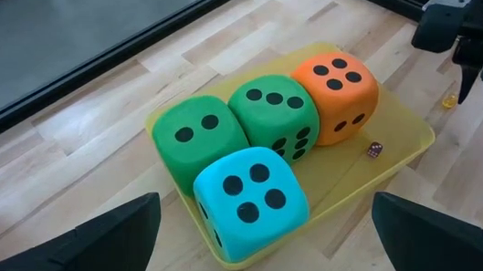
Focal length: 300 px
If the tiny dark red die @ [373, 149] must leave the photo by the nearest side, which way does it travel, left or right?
right

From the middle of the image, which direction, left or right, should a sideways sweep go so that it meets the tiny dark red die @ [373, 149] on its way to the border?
right

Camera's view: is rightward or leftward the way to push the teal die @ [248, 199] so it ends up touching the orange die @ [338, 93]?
rightward

